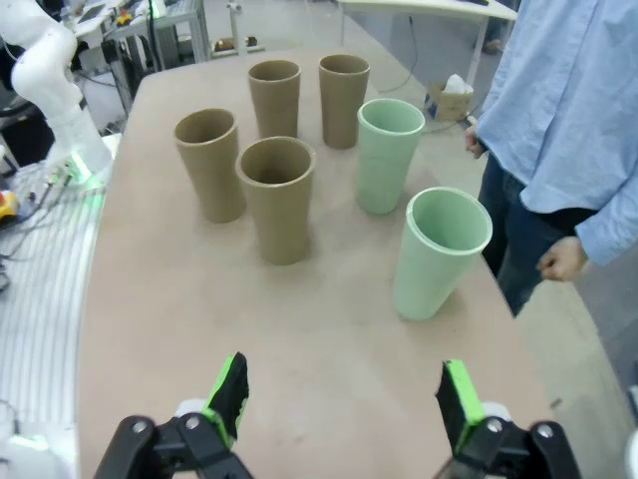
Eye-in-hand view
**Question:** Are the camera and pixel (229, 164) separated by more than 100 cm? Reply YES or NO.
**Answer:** NO.

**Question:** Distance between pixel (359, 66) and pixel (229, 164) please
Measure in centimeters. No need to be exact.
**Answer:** I get 30 cm.

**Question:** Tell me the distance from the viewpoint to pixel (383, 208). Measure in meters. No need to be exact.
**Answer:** Close to 0.54 m.

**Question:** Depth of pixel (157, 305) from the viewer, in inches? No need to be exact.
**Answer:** I'd say 18 in.

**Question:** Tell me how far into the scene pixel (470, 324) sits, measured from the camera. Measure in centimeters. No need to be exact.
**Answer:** 44 cm from the camera.

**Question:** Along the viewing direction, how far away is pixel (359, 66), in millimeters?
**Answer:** I'd say 563 mm.

